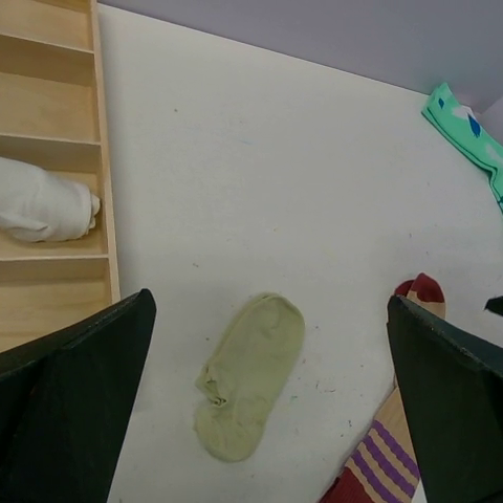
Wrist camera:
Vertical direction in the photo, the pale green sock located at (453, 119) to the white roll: down.
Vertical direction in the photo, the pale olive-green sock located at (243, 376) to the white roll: up.
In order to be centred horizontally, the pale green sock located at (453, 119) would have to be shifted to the left.
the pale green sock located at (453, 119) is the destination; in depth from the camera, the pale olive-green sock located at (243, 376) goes farther
